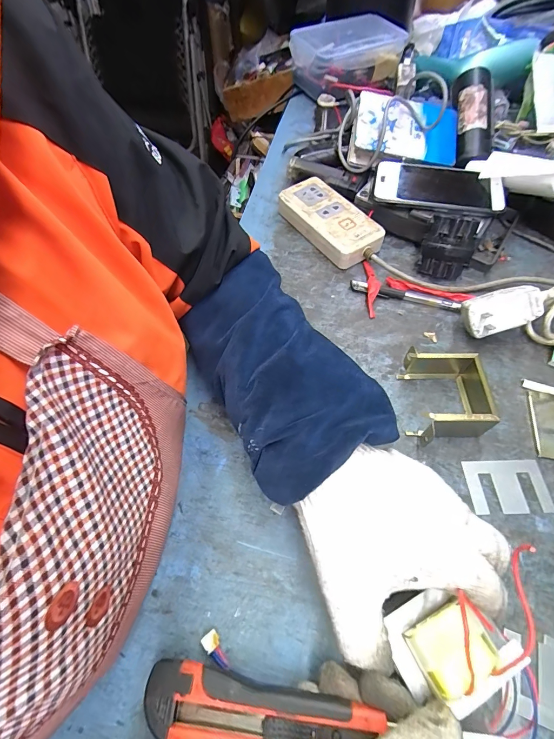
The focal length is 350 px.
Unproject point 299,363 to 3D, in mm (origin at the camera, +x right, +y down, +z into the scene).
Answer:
(17, -5, 256)

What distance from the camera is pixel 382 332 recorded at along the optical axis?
15.15 inches

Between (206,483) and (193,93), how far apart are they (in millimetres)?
1908

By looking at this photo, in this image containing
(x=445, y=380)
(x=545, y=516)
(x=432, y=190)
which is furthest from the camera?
(x=432, y=190)

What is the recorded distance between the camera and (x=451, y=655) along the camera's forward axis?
0.199 metres

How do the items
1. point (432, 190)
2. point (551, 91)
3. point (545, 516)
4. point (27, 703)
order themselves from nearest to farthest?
point (27, 703)
point (545, 516)
point (432, 190)
point (551, 91)

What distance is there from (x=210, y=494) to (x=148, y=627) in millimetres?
99

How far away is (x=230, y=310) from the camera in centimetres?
30.1

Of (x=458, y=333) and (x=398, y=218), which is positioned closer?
(x=458, y=333)

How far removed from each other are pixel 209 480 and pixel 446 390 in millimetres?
246

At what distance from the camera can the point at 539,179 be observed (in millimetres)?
372

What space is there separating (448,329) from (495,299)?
55 millimetres

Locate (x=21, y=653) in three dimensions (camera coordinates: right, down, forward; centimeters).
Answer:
(-9.7, 10.8, 13.4)

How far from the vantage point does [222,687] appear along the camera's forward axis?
211 millimetres

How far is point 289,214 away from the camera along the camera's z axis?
1.548 ft

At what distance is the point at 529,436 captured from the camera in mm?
319

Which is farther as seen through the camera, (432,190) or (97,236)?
(432,190)

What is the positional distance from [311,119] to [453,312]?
1.581 ft

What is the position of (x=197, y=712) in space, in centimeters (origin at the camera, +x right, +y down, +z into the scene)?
(-4.8, 20.7, 21.4)

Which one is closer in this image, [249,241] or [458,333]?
[249,241]

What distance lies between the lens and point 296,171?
51.4 cm

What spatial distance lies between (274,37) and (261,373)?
141.1 cm

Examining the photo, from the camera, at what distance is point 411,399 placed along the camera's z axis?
1.126 feet
